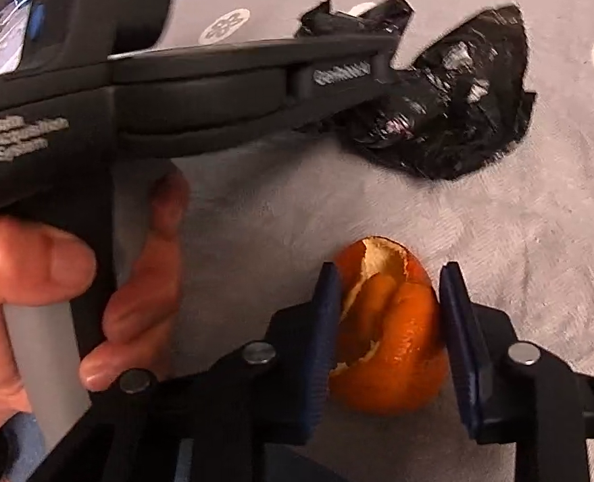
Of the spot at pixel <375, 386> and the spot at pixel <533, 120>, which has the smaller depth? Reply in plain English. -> The spot at pixel <375, 386> is closest.
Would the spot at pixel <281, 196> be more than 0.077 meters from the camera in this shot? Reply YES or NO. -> YES
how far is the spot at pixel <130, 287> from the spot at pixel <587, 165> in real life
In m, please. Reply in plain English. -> Just about 0.170 meters.
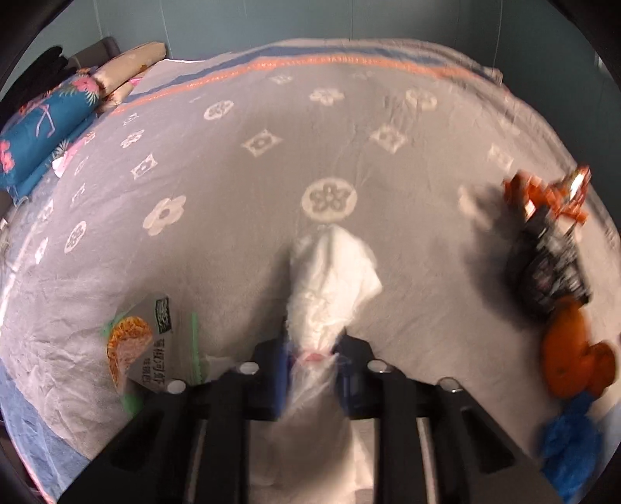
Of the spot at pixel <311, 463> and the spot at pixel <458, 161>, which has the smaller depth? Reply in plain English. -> The spot at pixel <311, 463> is closest.
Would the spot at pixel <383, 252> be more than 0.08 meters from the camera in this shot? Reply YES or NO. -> YES
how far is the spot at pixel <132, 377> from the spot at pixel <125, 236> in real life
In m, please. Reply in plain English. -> Just about 0.159 meters.
